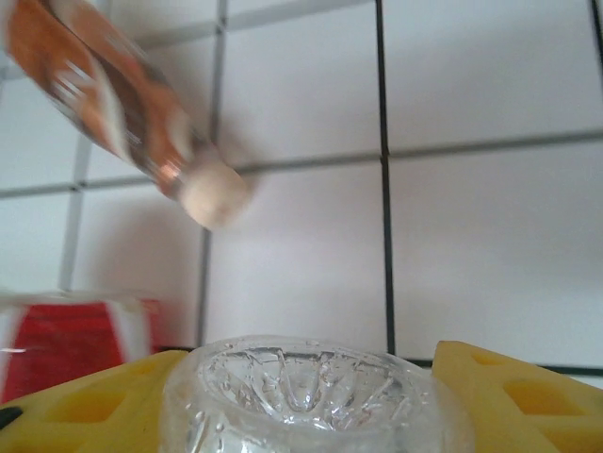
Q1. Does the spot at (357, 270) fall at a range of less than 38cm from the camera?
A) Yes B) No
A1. A) Yes

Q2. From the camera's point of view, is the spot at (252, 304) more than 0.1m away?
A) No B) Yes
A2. B) Yes

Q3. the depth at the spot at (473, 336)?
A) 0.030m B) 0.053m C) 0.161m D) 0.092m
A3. C) 0.161m

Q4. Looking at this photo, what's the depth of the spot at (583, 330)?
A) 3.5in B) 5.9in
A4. B) 5.9in

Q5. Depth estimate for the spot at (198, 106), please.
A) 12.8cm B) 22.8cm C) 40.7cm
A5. B) 22.8cm

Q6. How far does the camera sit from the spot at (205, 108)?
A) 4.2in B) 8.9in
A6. B) 8.9in

